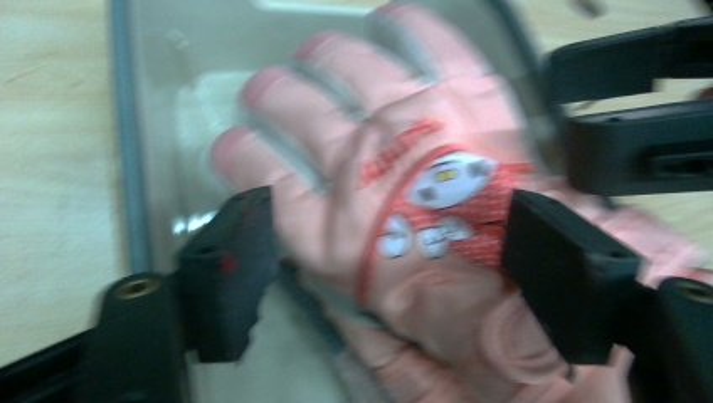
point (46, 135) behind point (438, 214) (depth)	2.8in
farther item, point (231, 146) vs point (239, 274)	Point (231, 146)
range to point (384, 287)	4.1in
